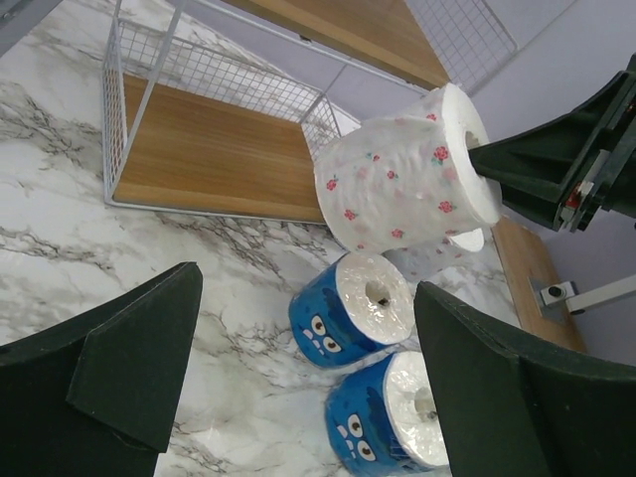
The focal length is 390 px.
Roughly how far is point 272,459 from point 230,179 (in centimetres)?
32.4

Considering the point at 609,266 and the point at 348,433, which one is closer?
the point at 348,433

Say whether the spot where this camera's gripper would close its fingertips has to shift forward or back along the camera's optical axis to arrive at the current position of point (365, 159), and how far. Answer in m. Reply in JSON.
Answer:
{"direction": "forward", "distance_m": 0.151}

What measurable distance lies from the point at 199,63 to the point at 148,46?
0.07m

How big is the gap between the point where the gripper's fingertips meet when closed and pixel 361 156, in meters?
0.18

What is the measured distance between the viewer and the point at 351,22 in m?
0.35

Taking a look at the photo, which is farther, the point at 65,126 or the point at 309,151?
the point at 309,151

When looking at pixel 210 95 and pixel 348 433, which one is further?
pixel 210 95

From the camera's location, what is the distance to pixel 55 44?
1.506 ft

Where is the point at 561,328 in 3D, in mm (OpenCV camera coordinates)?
(531, 187, 847)

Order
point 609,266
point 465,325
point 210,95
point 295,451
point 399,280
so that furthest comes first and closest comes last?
point 609,266 → point 210,95 → point 399,280 → point 295,451 → point 465,325

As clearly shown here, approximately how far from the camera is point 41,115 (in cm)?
40.6

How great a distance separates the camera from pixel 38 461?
6.8 centimetres

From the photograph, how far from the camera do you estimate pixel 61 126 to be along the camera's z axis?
1.356ft

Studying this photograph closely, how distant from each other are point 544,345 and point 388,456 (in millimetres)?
330

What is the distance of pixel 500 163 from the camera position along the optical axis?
29.5 cm

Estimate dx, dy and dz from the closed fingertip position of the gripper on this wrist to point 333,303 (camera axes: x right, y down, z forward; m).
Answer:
(0.019, 0.042, 0.246)

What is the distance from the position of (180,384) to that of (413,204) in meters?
0.21

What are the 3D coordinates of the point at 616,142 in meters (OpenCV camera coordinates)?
(0.202, -0.069, 0.263)

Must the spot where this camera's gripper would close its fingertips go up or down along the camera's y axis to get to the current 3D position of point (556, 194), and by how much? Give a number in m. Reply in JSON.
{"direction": "up", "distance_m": 0.052}

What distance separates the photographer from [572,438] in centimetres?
5.8

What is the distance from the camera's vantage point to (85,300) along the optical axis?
0.35 metres

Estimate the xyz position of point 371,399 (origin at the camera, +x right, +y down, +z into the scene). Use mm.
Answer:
(49, 151, 375)

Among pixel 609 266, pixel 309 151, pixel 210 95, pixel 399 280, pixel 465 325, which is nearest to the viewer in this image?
pixel 465 325

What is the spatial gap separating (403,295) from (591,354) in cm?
68.3

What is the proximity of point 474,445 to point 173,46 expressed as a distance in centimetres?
65.3

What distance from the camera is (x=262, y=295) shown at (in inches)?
18.04
